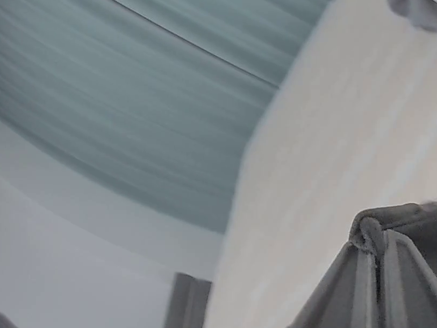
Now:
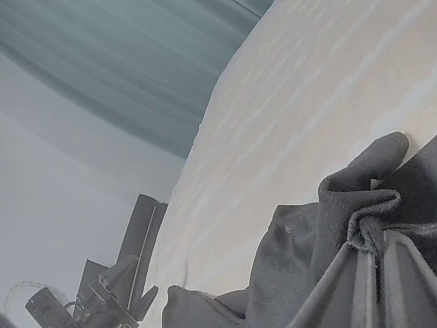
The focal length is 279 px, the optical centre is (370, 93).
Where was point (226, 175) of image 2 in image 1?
[284, 259]
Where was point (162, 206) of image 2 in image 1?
[203, 283]
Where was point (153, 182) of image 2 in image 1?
[192, 260]
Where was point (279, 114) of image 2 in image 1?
[334, 198]
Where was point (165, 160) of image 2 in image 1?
[203, 238]
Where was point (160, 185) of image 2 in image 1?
[199, 263]
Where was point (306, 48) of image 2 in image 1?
[346, 126]
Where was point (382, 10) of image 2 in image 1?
[424, 89]
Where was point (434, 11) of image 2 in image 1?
out of view
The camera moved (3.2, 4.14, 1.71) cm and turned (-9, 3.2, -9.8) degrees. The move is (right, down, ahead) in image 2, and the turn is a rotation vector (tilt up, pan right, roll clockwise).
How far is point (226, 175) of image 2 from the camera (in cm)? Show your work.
Match in image 1: (284, 259)
Lens distortion: too large to triangulate
Estimated depth ≈ 41.0 cm
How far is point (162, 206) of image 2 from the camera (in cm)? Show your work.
Match in image 1: (203, 283)
Lens distortion: too large to triangulate
Estimated depth ≈ 177.9 cm
